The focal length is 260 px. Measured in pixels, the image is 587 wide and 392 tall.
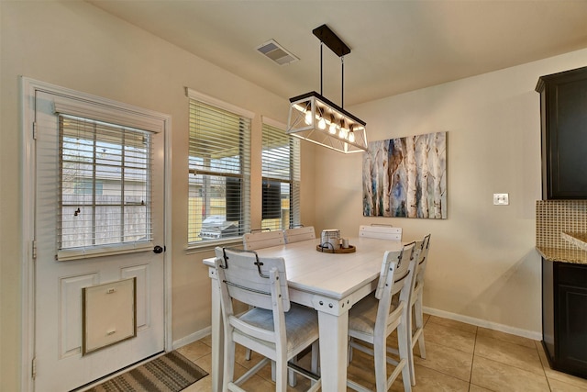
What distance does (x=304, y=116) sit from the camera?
6.76 ft

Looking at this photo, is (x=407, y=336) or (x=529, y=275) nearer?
(x=407, y=336)

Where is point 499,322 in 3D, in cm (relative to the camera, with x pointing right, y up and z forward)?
(214, -132, 271)

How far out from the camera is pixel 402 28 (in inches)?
84.0

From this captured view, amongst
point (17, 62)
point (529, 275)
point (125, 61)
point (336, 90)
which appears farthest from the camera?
point (336, 90)

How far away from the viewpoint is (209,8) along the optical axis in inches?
76.0

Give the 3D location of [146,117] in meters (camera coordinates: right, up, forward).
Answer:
(-1.23, 0.65, 2.18)

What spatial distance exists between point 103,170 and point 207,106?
1161mm

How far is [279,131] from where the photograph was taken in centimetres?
359

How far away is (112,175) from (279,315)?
167cm

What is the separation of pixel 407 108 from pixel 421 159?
0.70 m

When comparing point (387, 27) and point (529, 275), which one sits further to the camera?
point (529, 275)

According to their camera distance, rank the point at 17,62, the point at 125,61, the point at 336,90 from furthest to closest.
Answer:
1. the point at 336,90
2. the point at 125,61
3. the point at 17,62

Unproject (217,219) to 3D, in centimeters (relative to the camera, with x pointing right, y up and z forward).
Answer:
(-80, -25, 277)

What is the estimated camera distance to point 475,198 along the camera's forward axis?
2869 mm

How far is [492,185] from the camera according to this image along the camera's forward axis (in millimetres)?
2775

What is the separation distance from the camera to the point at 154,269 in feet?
7.34

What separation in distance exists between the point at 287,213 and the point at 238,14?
2418 mm

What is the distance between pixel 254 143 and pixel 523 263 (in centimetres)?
310

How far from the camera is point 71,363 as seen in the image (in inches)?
71.1

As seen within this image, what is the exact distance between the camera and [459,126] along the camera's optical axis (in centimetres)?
297

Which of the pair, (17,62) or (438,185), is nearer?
(17,62)

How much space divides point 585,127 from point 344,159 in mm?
2386
